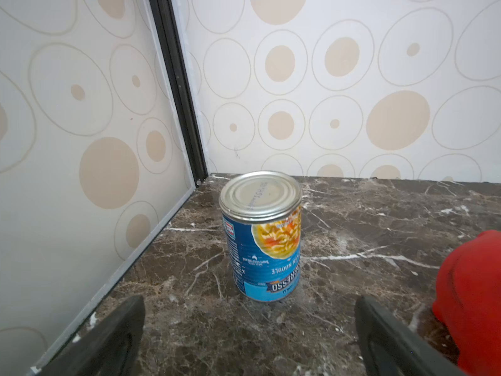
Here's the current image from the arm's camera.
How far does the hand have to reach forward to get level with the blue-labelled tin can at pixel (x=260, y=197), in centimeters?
about 11.8cm
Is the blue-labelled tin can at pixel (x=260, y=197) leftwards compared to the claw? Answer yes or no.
no
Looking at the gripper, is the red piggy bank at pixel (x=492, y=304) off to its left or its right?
right
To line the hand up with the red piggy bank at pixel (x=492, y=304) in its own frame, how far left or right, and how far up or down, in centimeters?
15.0cm right; 3.0cm down
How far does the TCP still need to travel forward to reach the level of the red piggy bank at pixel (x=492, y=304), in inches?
about 0.9in
